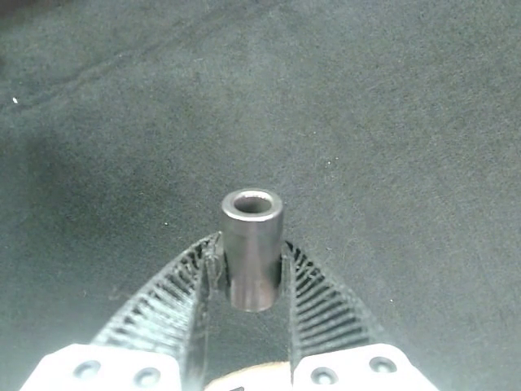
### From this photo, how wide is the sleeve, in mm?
19 mm

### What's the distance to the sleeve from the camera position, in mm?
120 mm

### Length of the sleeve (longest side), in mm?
43 mm

